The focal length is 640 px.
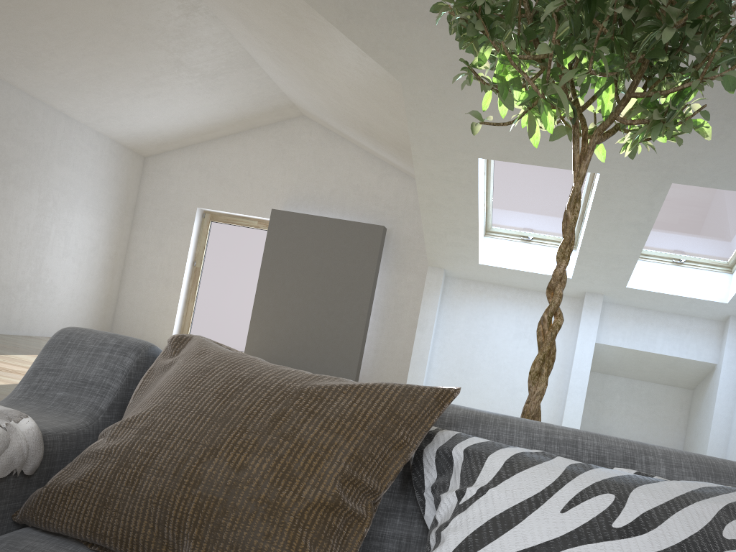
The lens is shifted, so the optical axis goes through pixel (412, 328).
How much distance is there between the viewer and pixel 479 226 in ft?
22.0

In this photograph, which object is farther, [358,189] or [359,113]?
[358,189]

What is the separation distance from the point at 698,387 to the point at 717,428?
88cm

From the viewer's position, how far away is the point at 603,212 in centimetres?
589

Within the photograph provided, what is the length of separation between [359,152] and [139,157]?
3.30 meters

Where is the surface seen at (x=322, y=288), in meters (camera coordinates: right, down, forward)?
(-1.21, -0.54, 8.57)

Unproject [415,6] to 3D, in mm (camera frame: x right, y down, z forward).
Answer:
(25, -2188, 4334)

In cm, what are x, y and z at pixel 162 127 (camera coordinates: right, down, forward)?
(-338, -273, 866)

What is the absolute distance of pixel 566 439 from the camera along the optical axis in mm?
1055

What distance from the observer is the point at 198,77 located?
7594 mm

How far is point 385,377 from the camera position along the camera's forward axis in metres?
8.67

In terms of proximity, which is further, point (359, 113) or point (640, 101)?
point (359, 113)

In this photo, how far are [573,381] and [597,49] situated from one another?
6229 millimetres

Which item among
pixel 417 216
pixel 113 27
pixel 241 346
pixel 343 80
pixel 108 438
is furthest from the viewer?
pixel 241 346

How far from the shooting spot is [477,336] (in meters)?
7.64

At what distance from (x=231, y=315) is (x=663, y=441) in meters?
6.17

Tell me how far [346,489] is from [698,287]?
6.81m

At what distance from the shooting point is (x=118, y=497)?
0.87m

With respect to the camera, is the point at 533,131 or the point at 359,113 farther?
the point at 359,113

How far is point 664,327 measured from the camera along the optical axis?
7.27 metres

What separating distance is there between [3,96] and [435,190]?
489 cm

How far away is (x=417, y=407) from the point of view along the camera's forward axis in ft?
3.16

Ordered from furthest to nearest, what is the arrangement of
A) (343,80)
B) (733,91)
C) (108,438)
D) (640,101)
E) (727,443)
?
(727,443) → (343,80) → (733,91) → (640,101) → (108,438)
